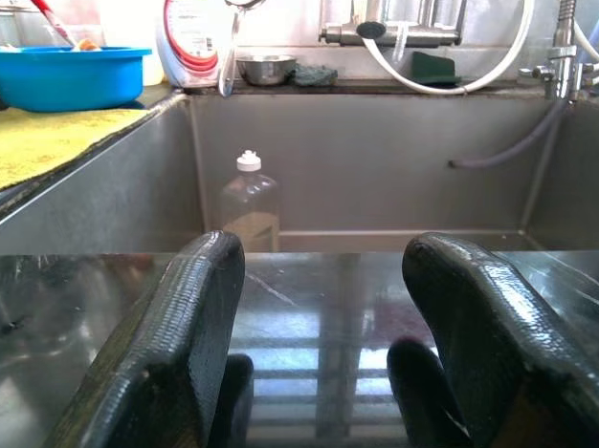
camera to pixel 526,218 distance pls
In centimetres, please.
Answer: 59.4 cm
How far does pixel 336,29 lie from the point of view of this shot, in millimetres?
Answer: 490 mm
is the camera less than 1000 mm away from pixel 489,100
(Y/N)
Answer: Y
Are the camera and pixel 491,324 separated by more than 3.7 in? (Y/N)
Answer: N
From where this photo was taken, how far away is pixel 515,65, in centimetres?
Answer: 54.4 cm
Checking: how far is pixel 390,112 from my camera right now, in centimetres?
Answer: 52.4 cm
